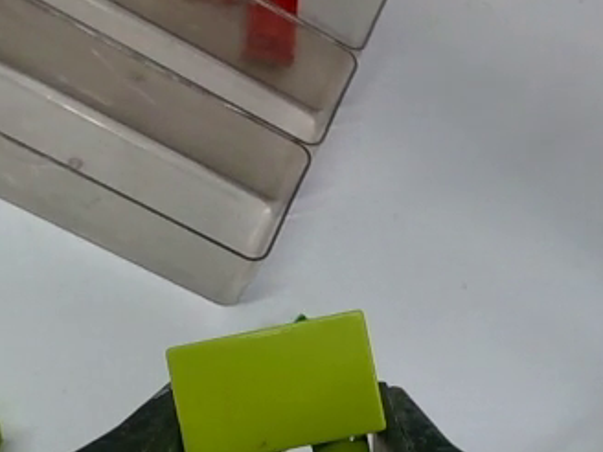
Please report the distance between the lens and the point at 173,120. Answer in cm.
43.7 centimeters

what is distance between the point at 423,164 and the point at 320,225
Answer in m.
0.097 meters

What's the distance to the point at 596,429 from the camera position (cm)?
43.5 centimeters

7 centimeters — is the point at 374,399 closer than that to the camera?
no

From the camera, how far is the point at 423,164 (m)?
0.493 meters

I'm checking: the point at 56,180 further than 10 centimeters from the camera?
yes

